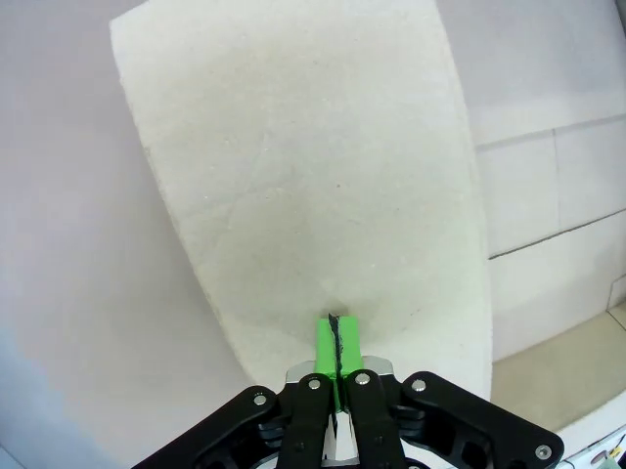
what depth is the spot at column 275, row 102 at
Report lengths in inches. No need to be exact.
~5 inches.

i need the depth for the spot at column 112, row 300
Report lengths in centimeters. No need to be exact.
~28 centimeters.

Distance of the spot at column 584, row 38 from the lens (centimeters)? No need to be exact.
~20 centimeters.

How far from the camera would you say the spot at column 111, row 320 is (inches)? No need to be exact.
~11 inches.

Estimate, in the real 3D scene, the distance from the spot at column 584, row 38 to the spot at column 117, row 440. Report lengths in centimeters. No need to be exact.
~67 centimeters.

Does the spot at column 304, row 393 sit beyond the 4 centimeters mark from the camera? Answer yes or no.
Yes.

